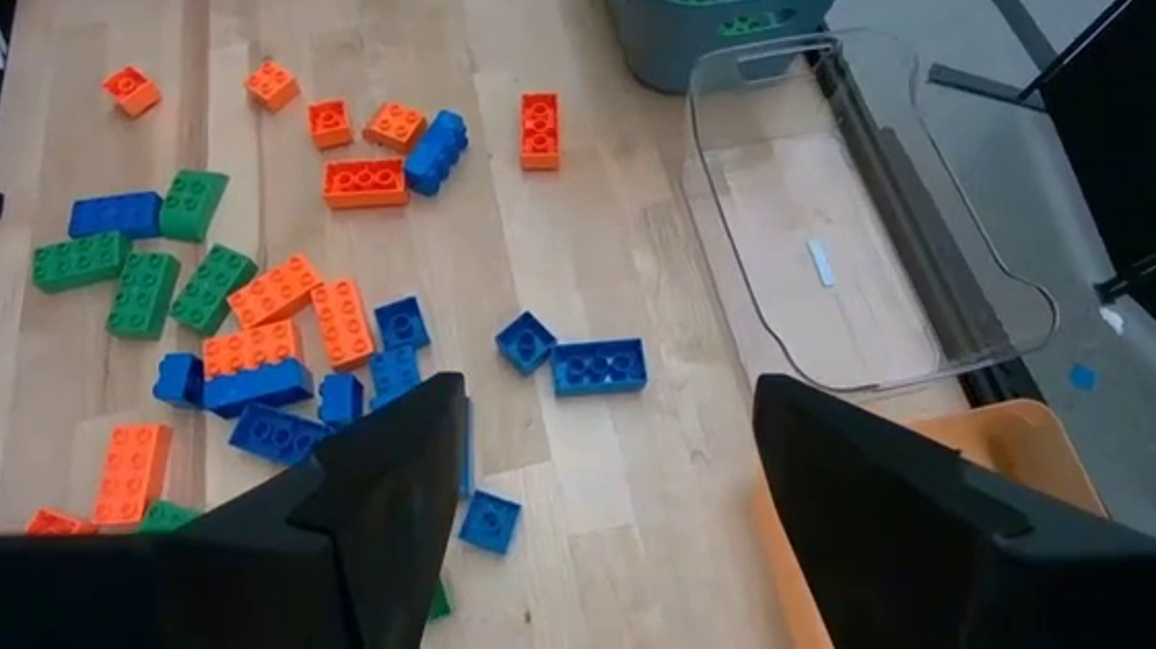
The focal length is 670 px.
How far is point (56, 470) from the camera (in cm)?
45.6
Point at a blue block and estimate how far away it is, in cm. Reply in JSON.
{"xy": [596, 367], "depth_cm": 47.6}
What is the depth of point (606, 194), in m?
0.548
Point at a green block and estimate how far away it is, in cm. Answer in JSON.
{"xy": [83, 260], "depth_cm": 50.2}
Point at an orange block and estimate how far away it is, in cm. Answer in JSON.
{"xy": [137, 446], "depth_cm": 44.4}
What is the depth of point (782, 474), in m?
0.097
